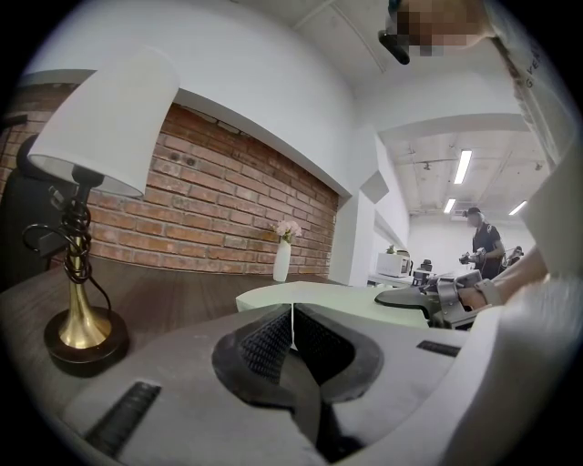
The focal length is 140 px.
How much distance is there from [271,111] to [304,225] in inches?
27.52

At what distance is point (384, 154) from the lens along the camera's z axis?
113.8 cm

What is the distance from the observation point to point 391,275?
1.329 m

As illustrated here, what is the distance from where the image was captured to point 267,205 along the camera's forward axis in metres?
0.732

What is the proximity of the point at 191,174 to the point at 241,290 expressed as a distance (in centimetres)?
51.7

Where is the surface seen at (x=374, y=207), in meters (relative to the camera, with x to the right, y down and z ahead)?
(0.865, -0.272, 1.299)

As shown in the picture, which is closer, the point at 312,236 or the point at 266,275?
the point at 266,275

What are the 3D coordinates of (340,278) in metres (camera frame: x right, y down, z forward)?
(0.386, 0.370, 1.038)

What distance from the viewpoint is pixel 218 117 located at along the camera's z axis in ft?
1.540

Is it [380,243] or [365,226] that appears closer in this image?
[365,226]

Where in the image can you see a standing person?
(482, 245)

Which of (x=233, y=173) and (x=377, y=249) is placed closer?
(x=233, y=173)

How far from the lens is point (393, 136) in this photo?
3.410 feet

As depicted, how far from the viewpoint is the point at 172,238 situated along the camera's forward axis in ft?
1.465

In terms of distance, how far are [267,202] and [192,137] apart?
484 millimetres

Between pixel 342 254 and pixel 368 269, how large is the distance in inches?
16.04

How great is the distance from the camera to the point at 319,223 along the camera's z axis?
3.376ft

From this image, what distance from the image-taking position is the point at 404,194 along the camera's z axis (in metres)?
3.499
